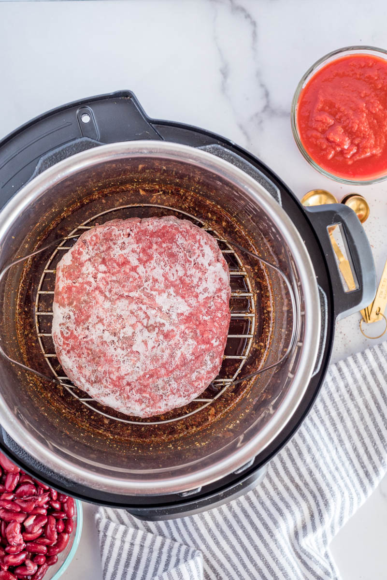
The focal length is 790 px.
Give your best guess for how wide the raw meat patty near [141, 313] is. (Unit: millimeters) Leave out the unit.
=> 135
Could you estimate how far the gold measuring spoon near [340, 257] is from the camera in millimeters? Leave out the unit.
=> 692
